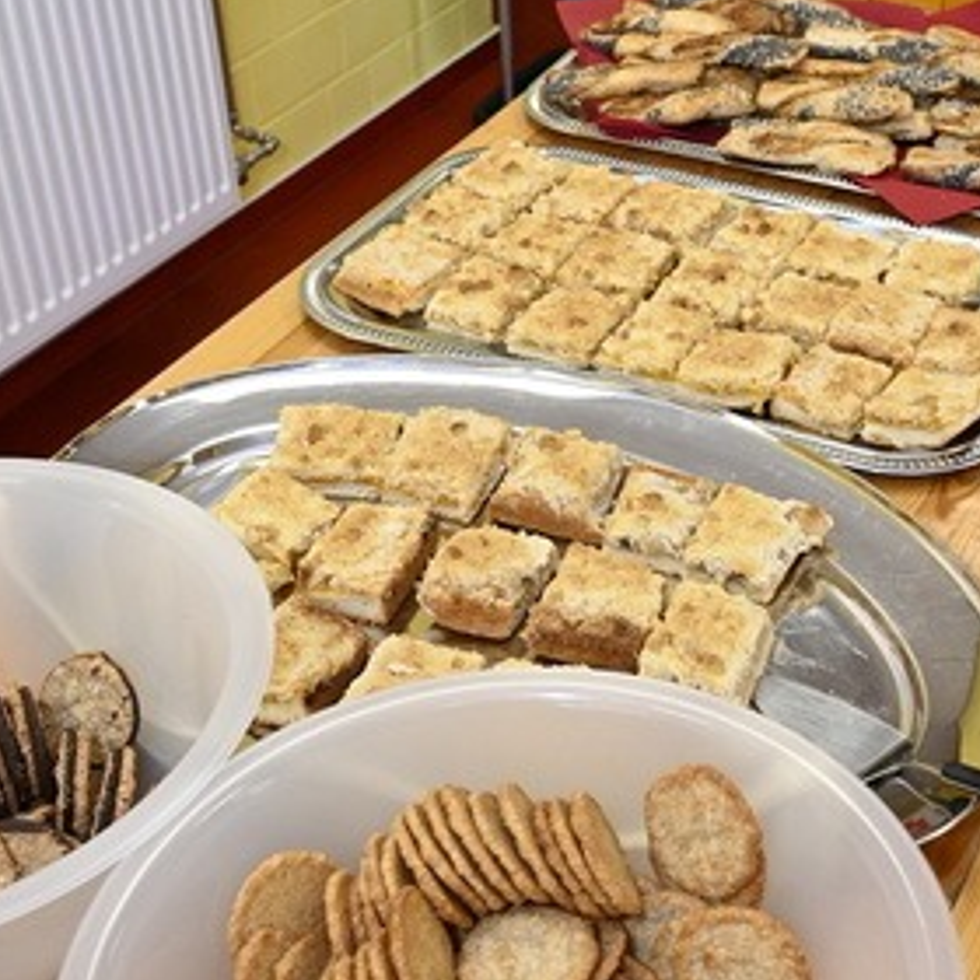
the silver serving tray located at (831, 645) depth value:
47.9 inches
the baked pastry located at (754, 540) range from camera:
48.8 inches
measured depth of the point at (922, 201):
60.3 inches
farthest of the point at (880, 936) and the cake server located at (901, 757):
the cake server located at (901, 757)
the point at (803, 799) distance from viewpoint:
39.8 inches
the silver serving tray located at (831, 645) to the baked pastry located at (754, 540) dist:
2.6 inches
